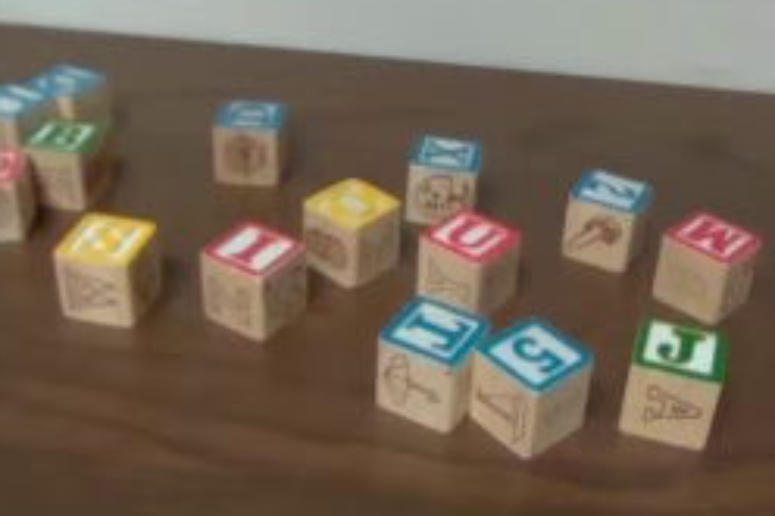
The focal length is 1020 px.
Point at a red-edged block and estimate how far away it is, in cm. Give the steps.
Position in the image: (704, 267)
Edge pixels: (662, 249), (749, 283)
Size in the image = √((749 - 662)² + (283 - 249)²) = 93 px
Real size ≈ 3.8 cm
Distance = focal length · real size / size in the image = 1020 · 3.8 / 93 = 41.7 cm
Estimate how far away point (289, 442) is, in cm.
34.4
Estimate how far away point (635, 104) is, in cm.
58.9
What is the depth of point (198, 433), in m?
0.344
